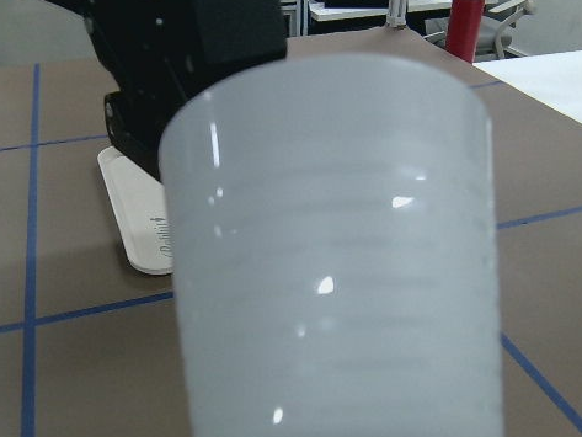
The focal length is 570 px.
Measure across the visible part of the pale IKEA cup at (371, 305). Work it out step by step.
Real size ≈ 9.2 cm
Edge pixels: (178, 315), (496, 299)
Apparent size = √((496 - 178)² + (315 - 299)²) = 318 px
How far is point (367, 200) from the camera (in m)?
0.143
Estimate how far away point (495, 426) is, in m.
0.150
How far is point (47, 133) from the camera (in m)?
0.860
